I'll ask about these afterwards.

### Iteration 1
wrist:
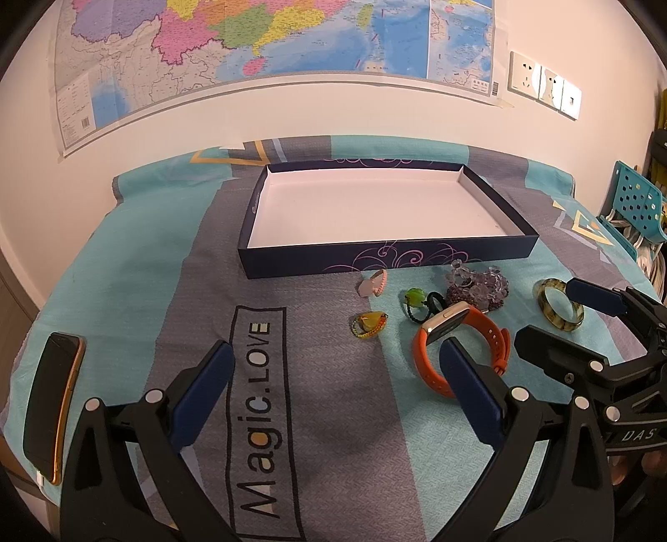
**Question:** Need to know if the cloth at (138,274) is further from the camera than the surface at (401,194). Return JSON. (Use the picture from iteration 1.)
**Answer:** {"result": false}

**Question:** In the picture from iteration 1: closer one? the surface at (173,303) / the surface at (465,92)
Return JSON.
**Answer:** {"result": "surface at (173,303)"}


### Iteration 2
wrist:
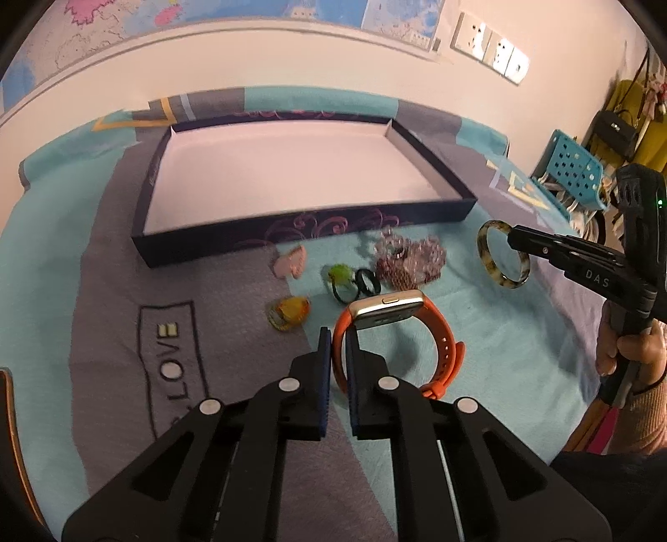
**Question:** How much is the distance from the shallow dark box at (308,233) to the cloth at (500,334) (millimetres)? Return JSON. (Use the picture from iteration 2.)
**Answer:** {"result_mm": 170}


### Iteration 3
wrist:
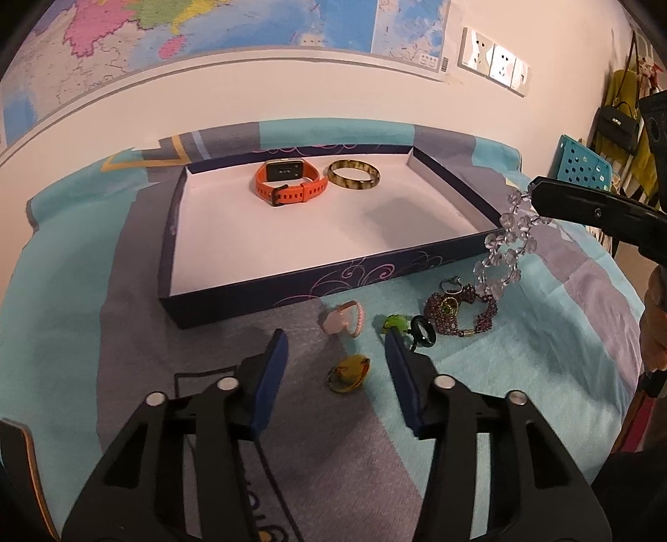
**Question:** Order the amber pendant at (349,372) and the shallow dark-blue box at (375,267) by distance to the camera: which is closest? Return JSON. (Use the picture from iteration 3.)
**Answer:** {"result": "amber pendant"}


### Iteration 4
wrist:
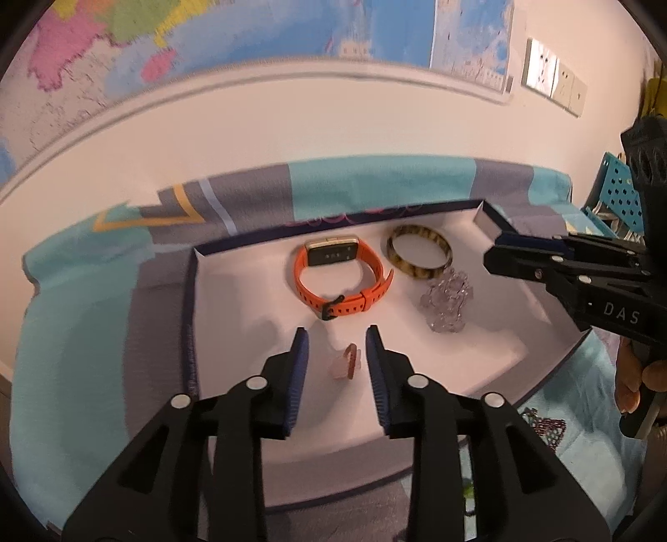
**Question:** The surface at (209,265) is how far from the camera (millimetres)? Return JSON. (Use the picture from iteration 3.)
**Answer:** {"result_mm": 173}

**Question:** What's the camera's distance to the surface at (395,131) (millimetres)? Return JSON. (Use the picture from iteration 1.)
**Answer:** {"result_mm": 382}

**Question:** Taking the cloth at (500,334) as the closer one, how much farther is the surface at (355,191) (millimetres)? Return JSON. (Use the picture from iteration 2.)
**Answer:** {"result_mm": 62}

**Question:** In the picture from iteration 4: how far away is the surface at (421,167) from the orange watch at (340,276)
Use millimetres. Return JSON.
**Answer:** {"result_mm": 182}

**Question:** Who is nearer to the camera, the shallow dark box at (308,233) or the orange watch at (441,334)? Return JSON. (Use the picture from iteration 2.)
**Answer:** {"result": "orange watch"}

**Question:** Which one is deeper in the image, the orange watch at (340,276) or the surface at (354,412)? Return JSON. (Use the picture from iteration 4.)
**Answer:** {"result": "orange watch at (340,276)"}

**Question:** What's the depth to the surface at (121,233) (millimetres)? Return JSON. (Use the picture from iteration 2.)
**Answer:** {"result_mm": 153}

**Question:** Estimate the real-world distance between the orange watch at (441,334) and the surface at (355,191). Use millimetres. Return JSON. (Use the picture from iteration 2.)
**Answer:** {"result_mm": 154}

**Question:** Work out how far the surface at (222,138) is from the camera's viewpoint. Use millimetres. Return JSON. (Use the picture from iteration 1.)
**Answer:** {"result_mm": 360}

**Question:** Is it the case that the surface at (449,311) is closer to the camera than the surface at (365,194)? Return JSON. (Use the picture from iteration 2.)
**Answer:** {"result": true}

